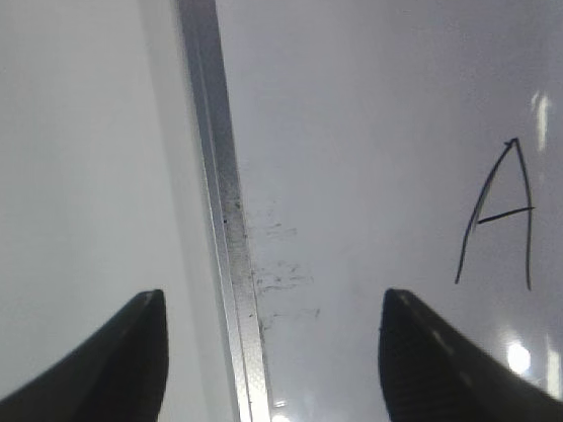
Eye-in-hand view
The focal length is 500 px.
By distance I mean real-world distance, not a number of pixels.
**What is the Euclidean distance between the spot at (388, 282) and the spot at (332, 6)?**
roughly 14.5 centimetres

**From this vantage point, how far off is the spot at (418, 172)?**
The spot at (418, 172) sits about 26.2 centimetres away.

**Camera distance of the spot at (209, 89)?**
Roughly 22.6 centimetres.

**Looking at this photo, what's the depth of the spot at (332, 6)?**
That's 23.0 centimetres.

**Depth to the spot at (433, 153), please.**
It's 26.2 centimetres away.

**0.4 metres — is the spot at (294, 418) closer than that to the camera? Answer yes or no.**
Yes

